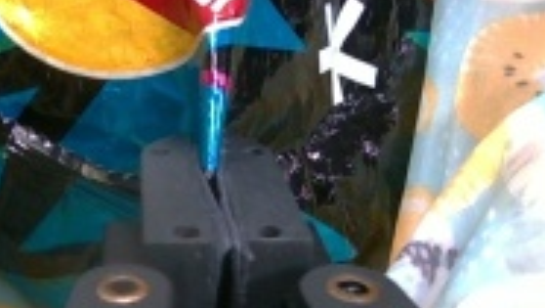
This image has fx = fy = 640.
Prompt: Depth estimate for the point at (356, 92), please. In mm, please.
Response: 141mm

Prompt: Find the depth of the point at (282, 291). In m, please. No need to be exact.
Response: 0.08m

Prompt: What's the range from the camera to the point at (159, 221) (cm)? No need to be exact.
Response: 8cm

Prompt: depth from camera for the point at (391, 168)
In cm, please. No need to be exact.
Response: 15cm

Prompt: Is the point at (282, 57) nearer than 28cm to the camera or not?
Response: yep

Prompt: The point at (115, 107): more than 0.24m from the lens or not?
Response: nope

